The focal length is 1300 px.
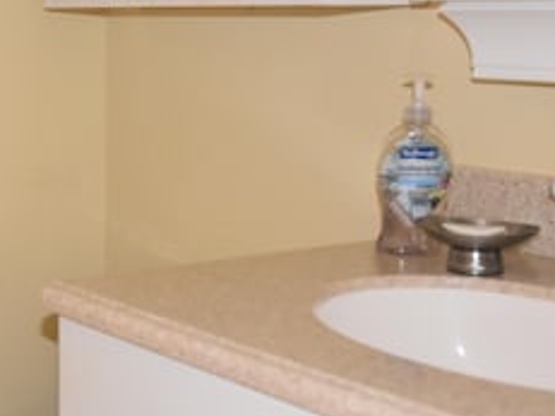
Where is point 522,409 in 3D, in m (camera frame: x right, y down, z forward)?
(0.18, 0.15, 1.01)

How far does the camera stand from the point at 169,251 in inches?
84.5

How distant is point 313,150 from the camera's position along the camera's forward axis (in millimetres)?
1854

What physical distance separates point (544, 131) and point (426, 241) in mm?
187

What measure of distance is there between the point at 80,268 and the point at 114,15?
440 millimetres

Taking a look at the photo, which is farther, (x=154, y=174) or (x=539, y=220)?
(x=154, y=174)

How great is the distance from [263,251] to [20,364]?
0.51m

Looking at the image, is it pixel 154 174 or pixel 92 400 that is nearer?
pixel 92 400

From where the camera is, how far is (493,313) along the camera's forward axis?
56.9 inches

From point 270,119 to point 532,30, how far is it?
514mm

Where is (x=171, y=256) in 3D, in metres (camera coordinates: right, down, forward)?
(-0.17, 0.08, 2.14)

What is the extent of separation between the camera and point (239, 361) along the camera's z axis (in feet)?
3.82

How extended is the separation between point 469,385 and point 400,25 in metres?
0.75

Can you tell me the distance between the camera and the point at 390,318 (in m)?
1.46

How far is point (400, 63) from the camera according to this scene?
1721 mm

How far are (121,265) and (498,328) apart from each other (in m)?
0.95

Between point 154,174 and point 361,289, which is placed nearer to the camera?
point 361,289

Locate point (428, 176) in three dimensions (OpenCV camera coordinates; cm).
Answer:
(18, -4, 158)

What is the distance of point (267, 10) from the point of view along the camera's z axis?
189cm

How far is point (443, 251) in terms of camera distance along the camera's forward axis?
161 cm

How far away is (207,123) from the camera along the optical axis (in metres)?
2.03
